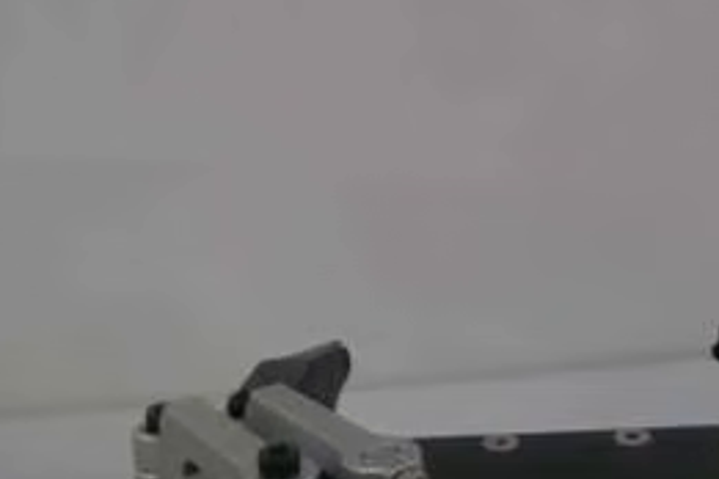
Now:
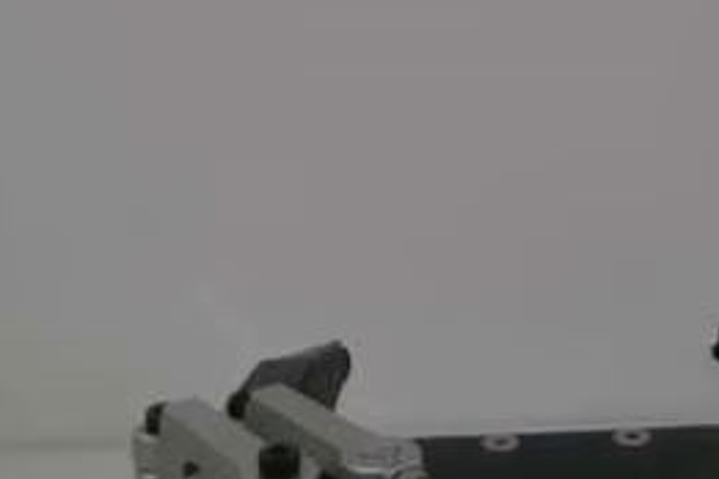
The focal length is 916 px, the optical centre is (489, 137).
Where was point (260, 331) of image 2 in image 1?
[265, 282]
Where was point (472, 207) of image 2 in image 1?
[471, 149]
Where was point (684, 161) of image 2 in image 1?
[682, 93]
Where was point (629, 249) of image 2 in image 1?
[630, 184]
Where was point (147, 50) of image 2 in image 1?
[137, 4]
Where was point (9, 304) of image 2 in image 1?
[13, 266]
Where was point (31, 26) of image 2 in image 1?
out of view
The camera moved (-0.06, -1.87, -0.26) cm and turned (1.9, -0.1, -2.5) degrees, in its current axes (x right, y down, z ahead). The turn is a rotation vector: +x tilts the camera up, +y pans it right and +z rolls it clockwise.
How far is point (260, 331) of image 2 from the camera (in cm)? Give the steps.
Match in image 1: (265, 282)
Lens distortion: small
Without the rotation = (265, 282) rotated by (-1.9, 0.1, 2.5) degrees = (259, 303)
Parallax in y = 303 − 331 = -28 px
Pixels from centre = 303 − 137 = 166 px
Depth = (focal length × move down − pixels from centre × move ahead) / parallax = (916 × (-1.87) − 166 × (-0.26)) / (-28) = (-1712.92 − (-43.16)) / (-28) = -1669.76 / (-28) = 59.6 cm
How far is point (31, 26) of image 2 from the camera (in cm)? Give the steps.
Match in image 1: out of view, so can't triangulate
Estimated depth ≈ 55.1 cm
